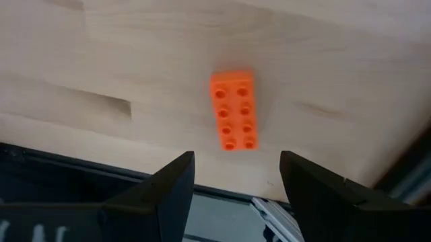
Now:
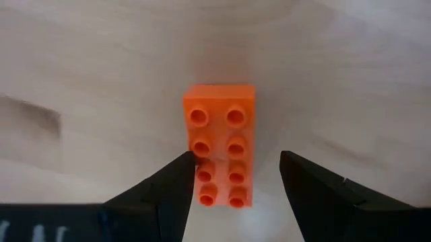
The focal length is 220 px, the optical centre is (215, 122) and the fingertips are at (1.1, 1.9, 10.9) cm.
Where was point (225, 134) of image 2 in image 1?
[237, 103]
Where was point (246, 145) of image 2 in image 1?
[251, 109]
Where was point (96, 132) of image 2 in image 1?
[154, 111]
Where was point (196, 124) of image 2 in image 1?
[219, 99]
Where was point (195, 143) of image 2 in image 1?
[219, 111]
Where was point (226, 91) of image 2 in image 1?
[233, 76]
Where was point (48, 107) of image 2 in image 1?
[122, 98]
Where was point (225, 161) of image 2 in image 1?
[239, 120]
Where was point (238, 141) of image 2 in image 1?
[245, 107]
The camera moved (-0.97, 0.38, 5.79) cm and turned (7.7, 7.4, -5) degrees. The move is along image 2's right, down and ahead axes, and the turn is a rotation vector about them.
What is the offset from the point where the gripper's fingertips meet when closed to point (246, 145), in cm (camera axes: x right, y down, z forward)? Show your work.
Match in image 1: (251, 109)
Lens distortion: small
Corrected for the turn = (251, 109) rotated by (-7.7, -7.4, 5) degrees = (222, 141)
Parallax in x = 222 - 246 = -24 px
Pixels from centre = 222 - 215 = 7 px
Depth = (focal length * move right - pixels from centre * move ahead) / parallax = (220 * (-0.97) - 7 * 5.79) / (-24) = (-213.4 - 40.53) / (-24) = -253.93 / (-24) = 10.6 cm
Right of the camera = (x - centre x) * depth / focal length = (246 - 215) * 10.6 / 220 = 1.5 cm
Down from the camera = (y - centre y) * depth / focal length = (145 - 122) * 10.6 / 220 = 1.1 cm
From the fingertips = (right, down, depth) - fingertips = (1.5, 1.1, 10.6) - (1.1, 1.9, 10.9) = (0.4, -0.8, -0.3) cm
Between the fingers? yes
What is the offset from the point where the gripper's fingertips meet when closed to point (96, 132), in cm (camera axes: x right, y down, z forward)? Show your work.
Match in image 1: (154, 111)
Lens distortion: small
Corrected for the turn = (154, 111) rotated by (-7.7, -7.4, 5) degrees = (122, 134)
Parallax in x = 122 - 96 = 26 px
Pixels from centre = 122 - 215 = -93 px
Depth = (focal length * move right - pixels from centre * move ahead) / parallax = (220 * (-0.97) - (-93) * 5.79) / 26 = (-213.4 - (-538.47)) / 26 = 325.07 / 26 = 12.5 cm
Right of the camera = (x - centre x) * depth / focal length = (96 - 215) * 12.5 / 220 = -6.8 cm
Down from the camera = (y - centre y) * depth / focal length = (132 - 122) * 12.5 / 220 = 0.6 cm
From the fingertips = (right, down, depth) - fingertips = (-6.8, 0.6, 12.5) - (1.1, 1.9, 10.9) = (-7.9, -1.3, 1.6) cm
Between the fingers? no
